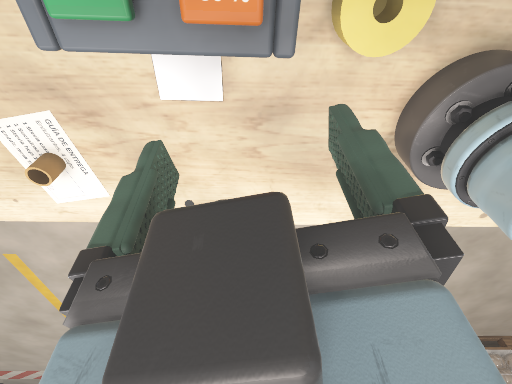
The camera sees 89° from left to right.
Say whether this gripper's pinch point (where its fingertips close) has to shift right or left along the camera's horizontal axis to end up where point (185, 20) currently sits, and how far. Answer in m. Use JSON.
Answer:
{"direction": "left", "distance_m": 0.036}

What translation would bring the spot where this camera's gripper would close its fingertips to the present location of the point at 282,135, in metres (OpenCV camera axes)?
(0.040, -0.045, 0.185)

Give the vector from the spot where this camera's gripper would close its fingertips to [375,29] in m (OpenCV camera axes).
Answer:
(0.112, -0.117, 0.079)

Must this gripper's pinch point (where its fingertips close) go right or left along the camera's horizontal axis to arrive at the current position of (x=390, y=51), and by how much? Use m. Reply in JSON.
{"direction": "right", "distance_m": 0.132}

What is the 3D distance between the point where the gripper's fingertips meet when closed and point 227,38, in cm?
7.1

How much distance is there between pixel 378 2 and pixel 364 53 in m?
0.052

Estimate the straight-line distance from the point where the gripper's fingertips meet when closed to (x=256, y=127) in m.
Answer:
0.185

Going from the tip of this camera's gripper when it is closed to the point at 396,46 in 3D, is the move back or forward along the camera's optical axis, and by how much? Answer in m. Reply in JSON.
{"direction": "forward", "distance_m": 0.088}

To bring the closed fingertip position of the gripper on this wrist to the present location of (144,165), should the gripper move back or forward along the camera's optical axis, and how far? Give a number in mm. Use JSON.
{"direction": "back", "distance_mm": 23}

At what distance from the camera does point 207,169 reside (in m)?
0.375

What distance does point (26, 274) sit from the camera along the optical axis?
84.25 inches

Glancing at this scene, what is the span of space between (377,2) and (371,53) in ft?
0.165

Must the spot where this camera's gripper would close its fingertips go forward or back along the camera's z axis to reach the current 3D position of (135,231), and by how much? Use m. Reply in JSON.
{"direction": "back", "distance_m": 0.052}

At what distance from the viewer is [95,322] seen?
0.220 ft

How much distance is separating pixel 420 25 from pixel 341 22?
0.071 m

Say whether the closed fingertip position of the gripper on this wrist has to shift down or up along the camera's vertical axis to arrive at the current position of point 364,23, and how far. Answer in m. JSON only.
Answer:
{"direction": "up", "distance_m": 0.121}

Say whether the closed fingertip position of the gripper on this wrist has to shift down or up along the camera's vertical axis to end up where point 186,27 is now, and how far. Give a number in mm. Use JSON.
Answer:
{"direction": "up", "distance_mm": 74}

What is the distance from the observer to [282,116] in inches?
12.74

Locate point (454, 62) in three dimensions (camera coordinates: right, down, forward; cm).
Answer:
(21.5, -14.0, 28.3)

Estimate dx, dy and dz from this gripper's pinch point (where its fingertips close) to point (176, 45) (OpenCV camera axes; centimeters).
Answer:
(-4.6, -6.6, 1.4)
